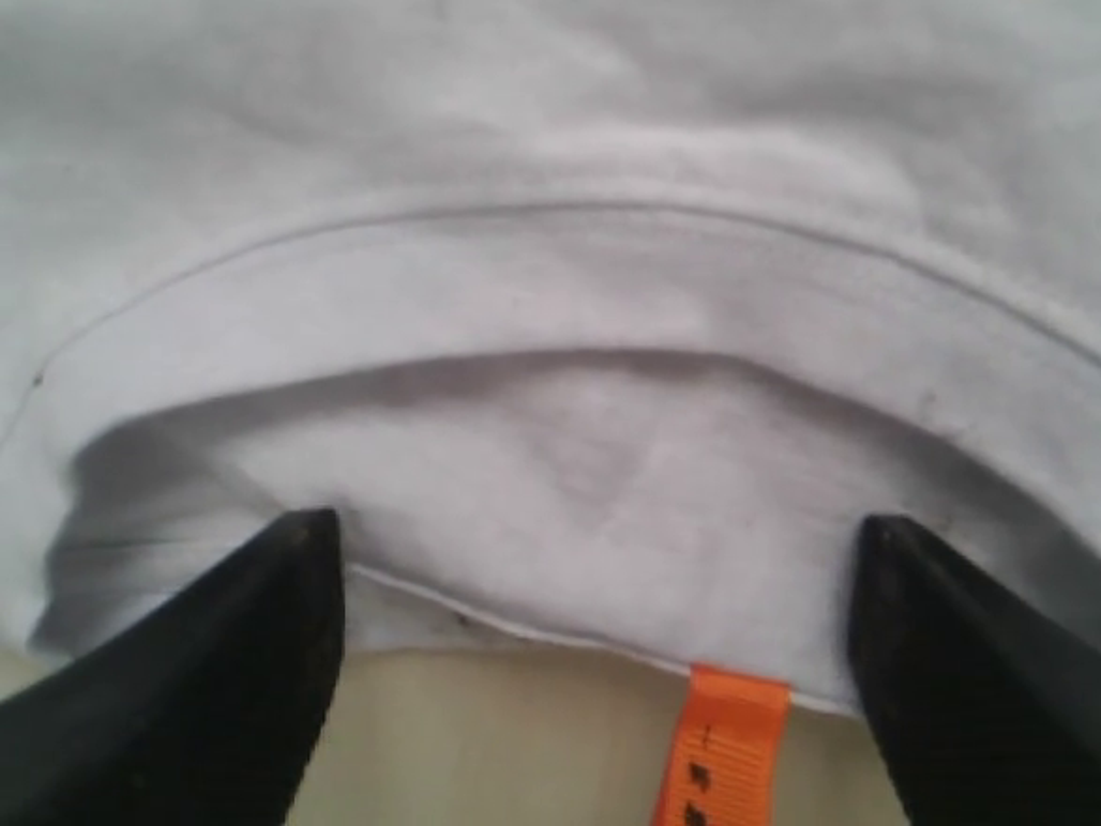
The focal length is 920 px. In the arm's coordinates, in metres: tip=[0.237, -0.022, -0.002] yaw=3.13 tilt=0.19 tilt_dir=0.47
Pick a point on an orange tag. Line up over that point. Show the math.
Orange tag: pixel (723, 751)
Spot straight below the gripper: (609, 579)
Gap right in the image ~ 0.015 m
Gap up in the image ~ -0.015 m
Image right, in the arm's axes = (cos(yaw), sin(yaw)) = (cos(3.13), sin(3.13)) = (-1.000, 0.012)
Image up, in the arm's axes = (-sin(yaw), cos(yaw)) = (-0.012, -1.000)
Move = gap right * image right + gap up * image up = 0.015 * (-1.000, 0.012) + (-0.015) * (-0.012, -1.000) = (-0.015, 0.015) m
New position = tip + move = (0.237, -0.022) + (-0.015, 0.015) = (0.222, -0.007) m
Length of the move = sqrt((-0.015)**2 + 0.015**2) = 0.021 m
Lined up before the move (within 0.02 m)? 0.021 >= 0.02, so no
